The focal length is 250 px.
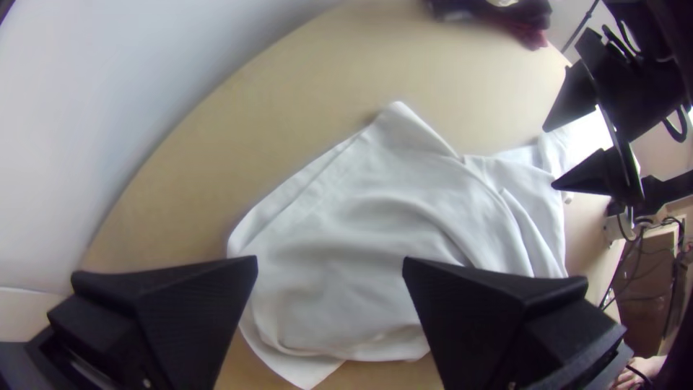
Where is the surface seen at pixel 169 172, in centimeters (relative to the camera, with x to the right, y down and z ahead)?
(-26.5, -4.6, 35.1)

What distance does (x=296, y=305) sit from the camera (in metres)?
0.242

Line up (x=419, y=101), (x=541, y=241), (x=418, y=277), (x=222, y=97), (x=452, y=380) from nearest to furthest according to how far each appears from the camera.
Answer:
(x=452, y=380) < (x=418, y=277) < (x=541, y=241) < (x=419, y=101) < (x=222, y=97)

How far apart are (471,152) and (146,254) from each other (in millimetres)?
522

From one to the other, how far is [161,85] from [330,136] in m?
0.376

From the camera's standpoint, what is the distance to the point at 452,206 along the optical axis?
0.212 m

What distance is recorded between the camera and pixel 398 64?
335 millimetres

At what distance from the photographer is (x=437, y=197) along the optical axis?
0.733ft

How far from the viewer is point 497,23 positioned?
333mm

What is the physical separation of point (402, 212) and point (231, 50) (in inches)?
19.13

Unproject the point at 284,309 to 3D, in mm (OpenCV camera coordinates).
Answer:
(-48, 118, 247)

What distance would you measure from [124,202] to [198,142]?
205 millimetres

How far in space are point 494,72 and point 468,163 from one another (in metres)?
0.227

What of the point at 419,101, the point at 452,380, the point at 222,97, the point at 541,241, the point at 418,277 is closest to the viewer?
the point at 452,380

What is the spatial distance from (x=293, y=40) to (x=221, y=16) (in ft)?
0.543

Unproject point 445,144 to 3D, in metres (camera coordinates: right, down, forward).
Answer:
(0.145, -0.069, 0.282)

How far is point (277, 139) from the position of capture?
33.3cm

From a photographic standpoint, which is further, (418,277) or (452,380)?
(418,277)

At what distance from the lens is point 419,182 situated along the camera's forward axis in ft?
0.940

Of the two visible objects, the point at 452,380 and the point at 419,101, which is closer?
the point at 452,380

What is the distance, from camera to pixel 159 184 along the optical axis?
350 millimetres

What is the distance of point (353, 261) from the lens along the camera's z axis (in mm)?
224

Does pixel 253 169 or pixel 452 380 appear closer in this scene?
pixel 452 380
